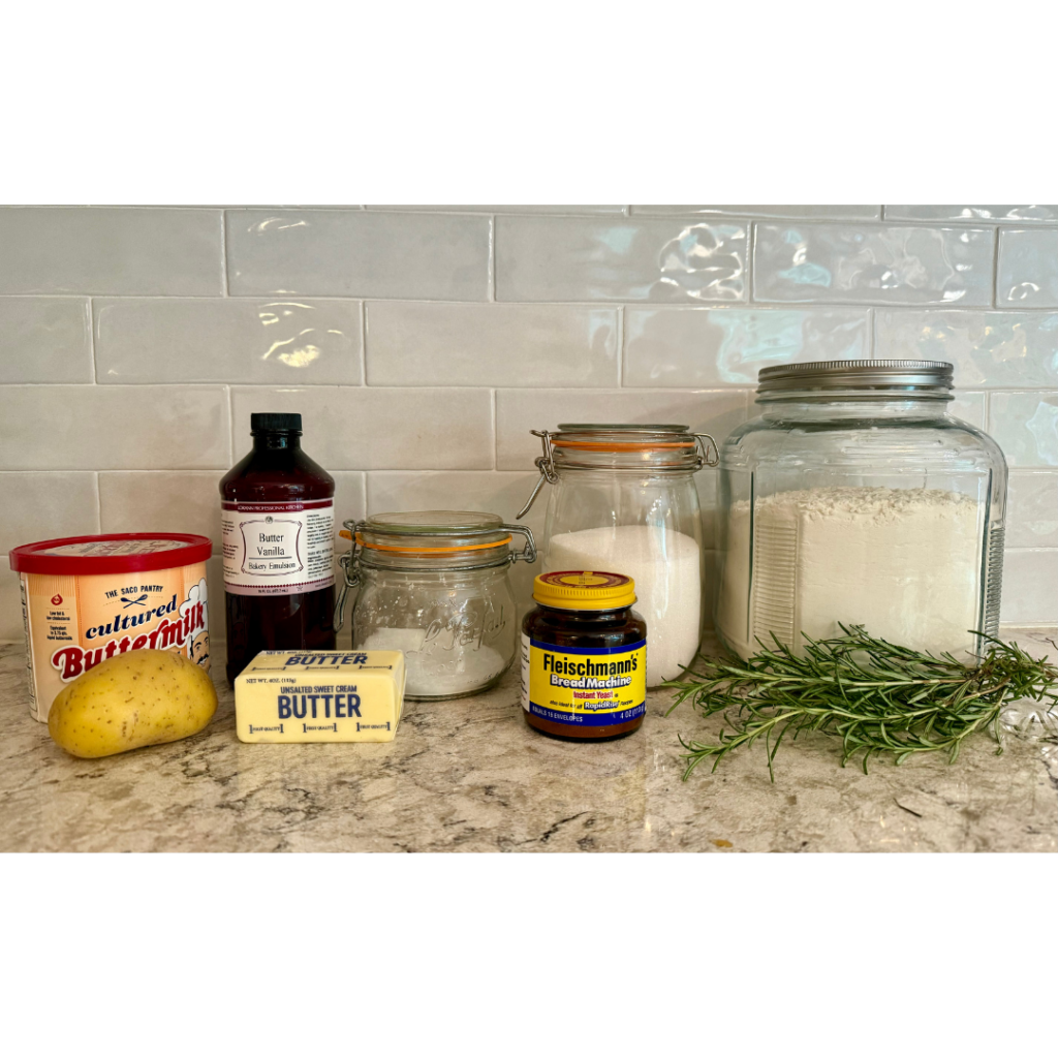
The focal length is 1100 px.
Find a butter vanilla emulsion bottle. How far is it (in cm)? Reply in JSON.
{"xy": [277, 546], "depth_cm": 65.5}
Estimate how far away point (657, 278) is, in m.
0.766
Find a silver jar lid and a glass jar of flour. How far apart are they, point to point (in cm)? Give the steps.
Silver jar lid: at (861, 377), depth ~ 65.1 cm
Glass jar of flour: at (861, 512), depth ~ 64.4 cm
Offset in the image plane ~ 8.0 cm
Depth offset = 65.1 - 64.4 = 0.7 cm
Straight-line distance = sqrt(offset in the image plane**2 + depth offset**2) = sqrt(8.0**2 + 0.7**2) = 8.0 cm
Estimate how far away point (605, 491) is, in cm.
68.4
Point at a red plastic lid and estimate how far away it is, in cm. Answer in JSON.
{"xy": [113, 554], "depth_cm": 62.3}
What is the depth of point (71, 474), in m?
0.763
